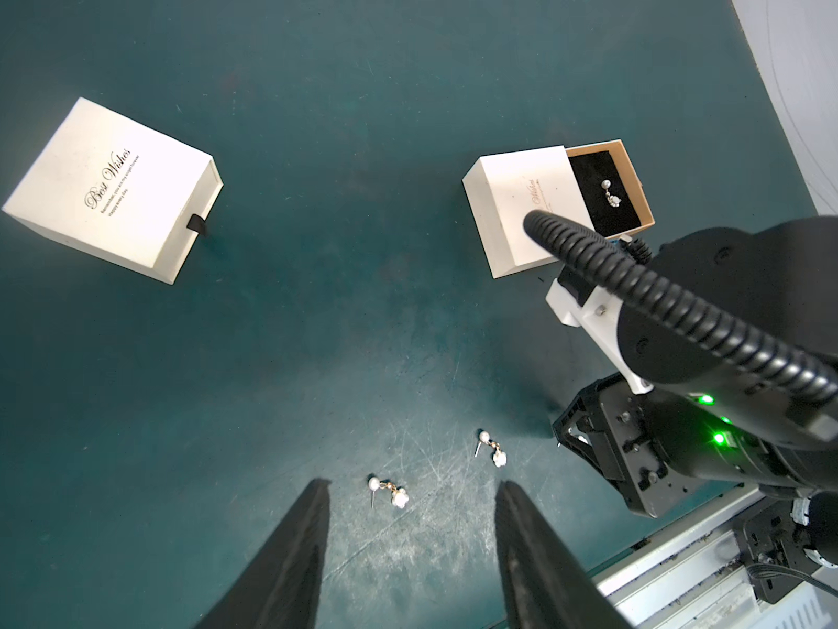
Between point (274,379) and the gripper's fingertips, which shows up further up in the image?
point (274,379)

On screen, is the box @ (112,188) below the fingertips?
no

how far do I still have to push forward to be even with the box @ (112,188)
roughly 15.4 centimetres

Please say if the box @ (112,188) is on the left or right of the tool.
left

